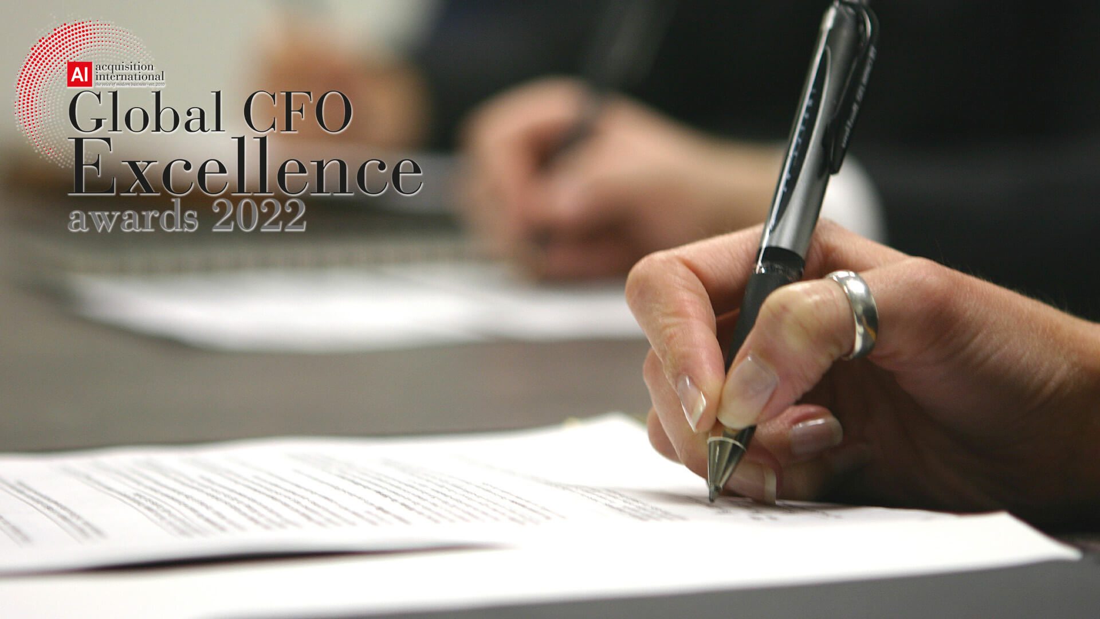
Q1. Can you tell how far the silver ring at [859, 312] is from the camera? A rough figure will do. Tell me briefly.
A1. About 14 inches.

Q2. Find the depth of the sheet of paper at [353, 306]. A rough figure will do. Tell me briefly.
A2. I'd say 26 inches.

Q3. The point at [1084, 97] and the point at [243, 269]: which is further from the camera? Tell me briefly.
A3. My answer is the point at [1084, 97].

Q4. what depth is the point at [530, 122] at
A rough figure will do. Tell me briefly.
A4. Roughly 32 inches.

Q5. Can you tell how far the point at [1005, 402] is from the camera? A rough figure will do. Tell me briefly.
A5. It's about 14 inches away.

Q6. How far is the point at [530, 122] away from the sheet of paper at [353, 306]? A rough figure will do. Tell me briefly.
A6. About 8 inches.

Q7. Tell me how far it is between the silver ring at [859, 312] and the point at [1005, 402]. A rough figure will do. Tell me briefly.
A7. ~2 inches

